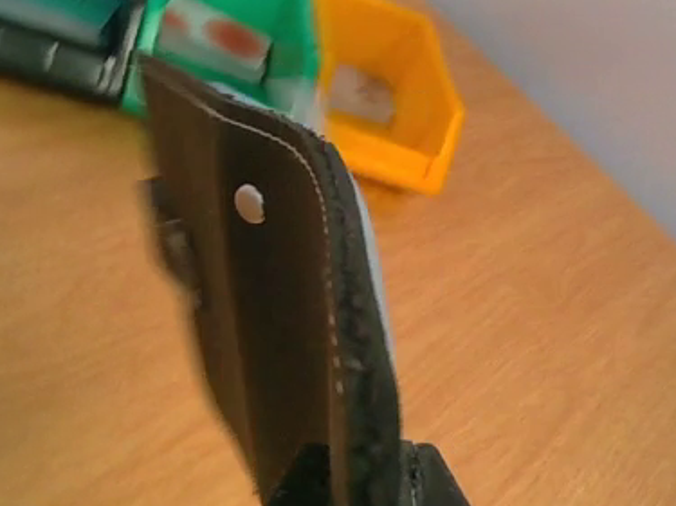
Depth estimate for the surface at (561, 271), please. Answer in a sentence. Its depth is about 59.9 centimetres.
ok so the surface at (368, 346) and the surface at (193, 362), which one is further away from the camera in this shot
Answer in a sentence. My answer is the surface at (193, 362).
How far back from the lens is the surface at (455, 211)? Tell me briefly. Estimated at 58.9 centimetres.
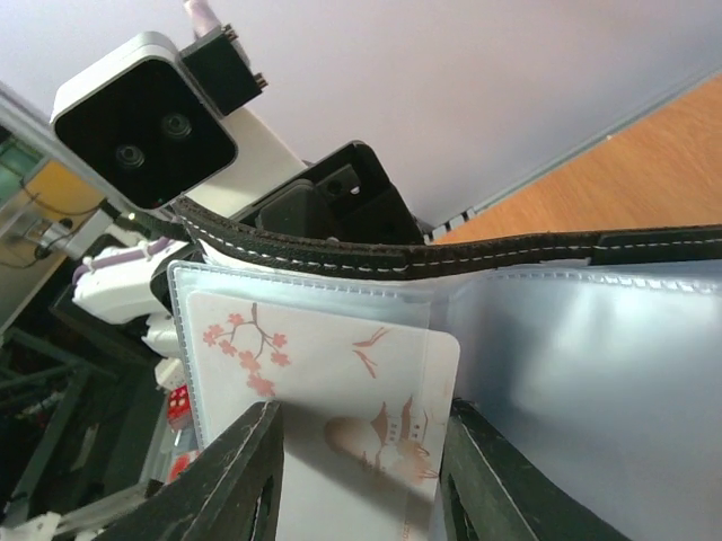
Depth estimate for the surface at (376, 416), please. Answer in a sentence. Its depth is about 9.3 centimetres.
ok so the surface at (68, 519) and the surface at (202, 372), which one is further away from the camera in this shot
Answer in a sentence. My answer is the surface at (68, 519).
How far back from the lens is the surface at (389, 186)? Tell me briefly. Estimated at 16.4 centimetres.
